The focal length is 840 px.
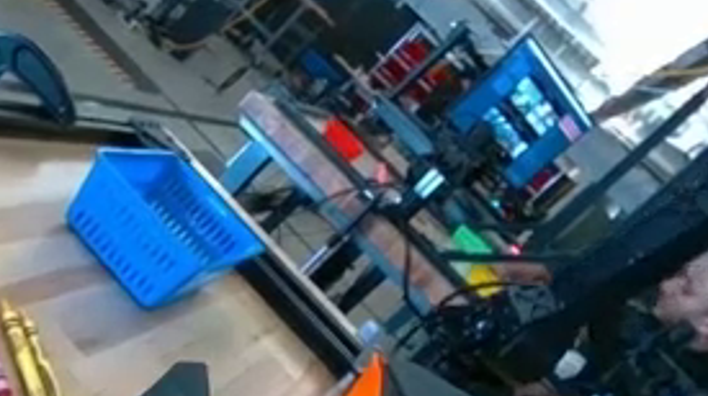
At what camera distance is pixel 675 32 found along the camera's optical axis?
437.3cm

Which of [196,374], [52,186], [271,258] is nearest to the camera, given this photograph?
[196,374]

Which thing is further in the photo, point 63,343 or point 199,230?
point 199,230

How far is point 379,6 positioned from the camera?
456.5cm

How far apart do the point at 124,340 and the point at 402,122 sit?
2297mm

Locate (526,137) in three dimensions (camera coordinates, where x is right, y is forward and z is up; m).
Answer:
(0.562, 2.924, 0.197)

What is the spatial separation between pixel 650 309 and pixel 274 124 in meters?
1.172

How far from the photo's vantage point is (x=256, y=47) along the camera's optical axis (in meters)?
4.680

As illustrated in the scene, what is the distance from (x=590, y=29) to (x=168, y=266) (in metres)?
4.258

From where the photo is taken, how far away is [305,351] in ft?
2.467

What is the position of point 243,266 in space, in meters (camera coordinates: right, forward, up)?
(-0.106, 0.778, -0.064)

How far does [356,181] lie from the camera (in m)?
1.830

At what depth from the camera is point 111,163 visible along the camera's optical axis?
1.842 feet

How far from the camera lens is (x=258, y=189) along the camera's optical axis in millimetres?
2112

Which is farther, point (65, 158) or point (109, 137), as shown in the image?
point (109, 137)

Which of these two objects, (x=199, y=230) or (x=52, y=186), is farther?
(x=199, y=230)

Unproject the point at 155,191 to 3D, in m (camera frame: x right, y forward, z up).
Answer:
(-0.161, 0.661, 0.005)

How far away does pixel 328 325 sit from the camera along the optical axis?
80.8cm

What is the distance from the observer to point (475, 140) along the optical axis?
290.8 cm

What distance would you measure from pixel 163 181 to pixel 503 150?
2.367 metres

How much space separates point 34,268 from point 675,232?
0.498 meters

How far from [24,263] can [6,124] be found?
0.526ft

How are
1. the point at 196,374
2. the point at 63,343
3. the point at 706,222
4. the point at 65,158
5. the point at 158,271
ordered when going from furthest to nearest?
the point at 706,222 → the point at 65,158 → the point at 158,271 → the point at 63,343 → the point at 196,374
